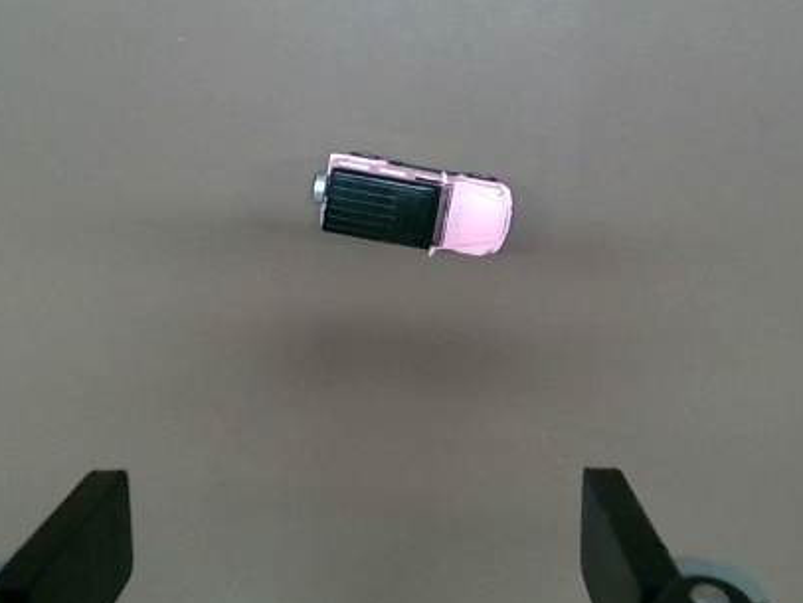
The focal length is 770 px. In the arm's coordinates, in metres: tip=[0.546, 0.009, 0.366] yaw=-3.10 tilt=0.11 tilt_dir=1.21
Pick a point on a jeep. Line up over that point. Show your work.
Jeep: at (418, 208)
Going straight down, the gripper lands at: (410, 202)
Offset right in the picture ≈ 0.005 m
Offset up in the picture ≈ -0.004 m
Picture right, in the arm's axes = (cos(yaw), sin(yaw)) = (cos(-3.10), sin(-3.10)) = (-0.999, -0.042)
Picture up, in the arm's axes = (-sin(yaw), cos(yaw)) = (0.042, -0.999)
Move = offset right × picture right + offset up × picture up = 0.005 × (-0.999, -0.042) + (-0.004) × (0.042, -0.999) = (-0.005, 0.004) m
Target = tip + move = (0.546, 0.009) + (-0.005, 0.004) = (0.541, 0.013) m
Length of the move = √((-0.005)² + 0.004²) = 0.006 m
Lined up already (within 0.02 m)? 0.006 < 0.02, so yes
